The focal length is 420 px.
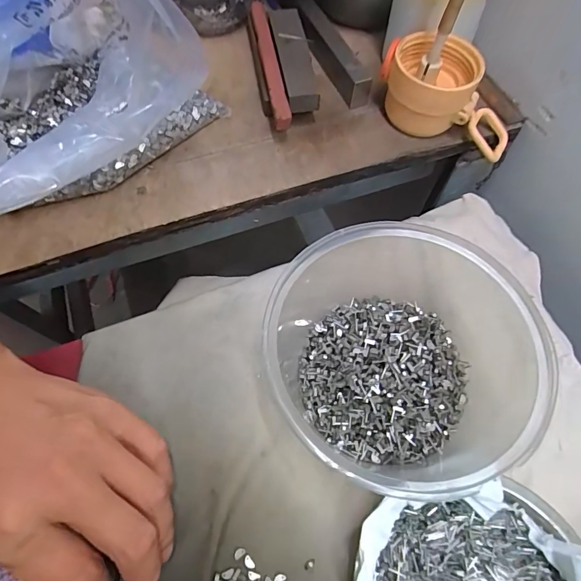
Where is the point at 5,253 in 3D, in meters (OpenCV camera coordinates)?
(-0.188, -0.024, 0.277)

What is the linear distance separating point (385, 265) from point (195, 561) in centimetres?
23.4

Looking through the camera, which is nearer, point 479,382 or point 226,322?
point 479,382

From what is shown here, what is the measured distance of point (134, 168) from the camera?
304 millimetres

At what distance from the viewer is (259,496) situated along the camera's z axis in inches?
9.27

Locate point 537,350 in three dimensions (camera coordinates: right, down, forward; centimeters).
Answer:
(12.2, 3.0, 20.8)

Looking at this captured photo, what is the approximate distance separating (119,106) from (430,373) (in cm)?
26.4

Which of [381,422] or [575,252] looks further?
[575,252]

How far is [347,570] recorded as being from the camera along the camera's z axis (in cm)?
22.0

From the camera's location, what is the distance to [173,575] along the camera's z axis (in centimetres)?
21.8

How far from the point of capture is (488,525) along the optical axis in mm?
226

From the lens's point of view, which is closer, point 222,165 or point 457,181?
point 222,165

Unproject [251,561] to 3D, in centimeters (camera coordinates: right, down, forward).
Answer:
(-2.0, 14.2, 22.0)

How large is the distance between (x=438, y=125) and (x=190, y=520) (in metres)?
0.317

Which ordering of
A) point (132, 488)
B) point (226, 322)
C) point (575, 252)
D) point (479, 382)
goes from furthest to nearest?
point (575, 252) → point (226, 322) → point (479, 382) → point (132, 488)

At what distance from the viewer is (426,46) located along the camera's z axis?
0.322 meters

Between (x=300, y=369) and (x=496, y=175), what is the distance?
266 millimetres

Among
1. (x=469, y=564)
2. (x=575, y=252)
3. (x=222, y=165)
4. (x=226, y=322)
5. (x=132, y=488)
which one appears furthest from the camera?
(x=575, y=252)

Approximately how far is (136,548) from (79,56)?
0.345 m

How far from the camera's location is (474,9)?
0.288m

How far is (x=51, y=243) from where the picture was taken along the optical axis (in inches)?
11.08

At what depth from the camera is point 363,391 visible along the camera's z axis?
25.1 centimetres
